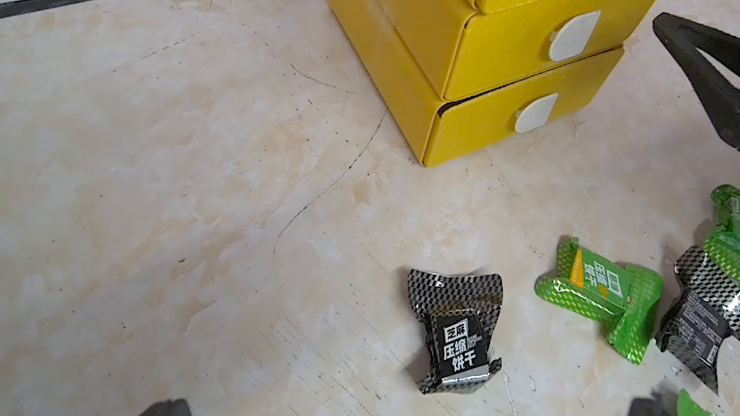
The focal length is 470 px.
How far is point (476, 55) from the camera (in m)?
0.288
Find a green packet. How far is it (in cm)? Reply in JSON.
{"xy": [598, 290], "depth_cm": 32.9}
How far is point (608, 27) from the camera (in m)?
0.338
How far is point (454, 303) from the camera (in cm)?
31.8
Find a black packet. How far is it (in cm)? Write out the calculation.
Location: (455, 304)
Opposite edges: (455, 276), (455, 391)
Apparent size = 391 − 276 = 115 px
Physical size ≈ 7.2 cm
Depth = focal length × physical size ÷ apparent size = 470 × 7.2 ÷ 115 = 29.4 cm
